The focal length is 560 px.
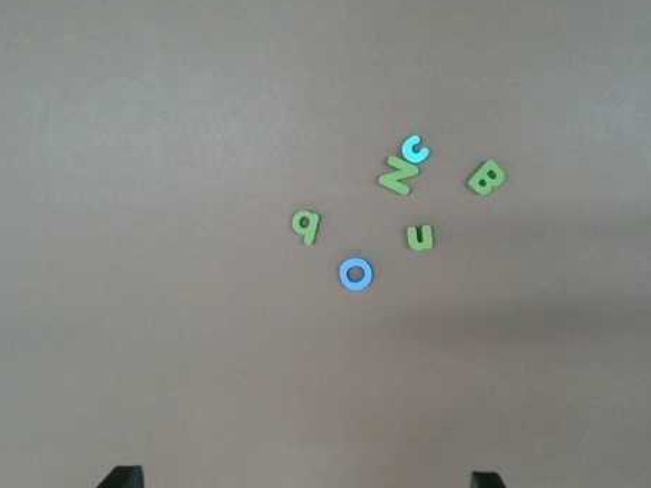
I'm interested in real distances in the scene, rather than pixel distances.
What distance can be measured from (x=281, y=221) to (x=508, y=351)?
27.2cm

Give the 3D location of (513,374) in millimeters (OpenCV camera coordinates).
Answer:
(199, 138, 570)

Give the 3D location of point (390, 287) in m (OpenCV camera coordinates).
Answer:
(0.067, 0.045, 0.566)

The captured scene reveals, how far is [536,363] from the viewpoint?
0.567 meters

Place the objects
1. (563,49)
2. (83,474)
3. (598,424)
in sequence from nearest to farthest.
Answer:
(563,49) → (598,424) → (83,474)

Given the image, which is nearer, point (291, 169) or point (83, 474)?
point (291, 169)

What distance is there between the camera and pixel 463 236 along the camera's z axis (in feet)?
1.821

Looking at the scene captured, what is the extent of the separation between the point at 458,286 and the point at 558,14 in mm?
271

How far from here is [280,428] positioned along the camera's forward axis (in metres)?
0.593

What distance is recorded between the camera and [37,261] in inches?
22.92

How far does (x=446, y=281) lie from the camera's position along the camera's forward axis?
1.843 feet

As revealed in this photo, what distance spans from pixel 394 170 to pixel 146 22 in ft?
0.902

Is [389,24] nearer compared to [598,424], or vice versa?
[389,24]

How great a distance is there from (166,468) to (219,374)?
0.131 m

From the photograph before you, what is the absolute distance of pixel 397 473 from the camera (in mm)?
592

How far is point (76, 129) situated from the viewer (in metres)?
0.562

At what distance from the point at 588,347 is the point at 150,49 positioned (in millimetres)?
531

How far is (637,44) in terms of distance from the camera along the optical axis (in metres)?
0.523

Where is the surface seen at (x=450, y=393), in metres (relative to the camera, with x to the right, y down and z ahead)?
(0.134, 0.160, 0.577)

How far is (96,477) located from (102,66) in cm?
44.1

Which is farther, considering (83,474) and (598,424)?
(83,474)

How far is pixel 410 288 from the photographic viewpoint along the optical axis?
1.854ft

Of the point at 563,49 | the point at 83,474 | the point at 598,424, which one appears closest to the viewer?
the point at 563,49
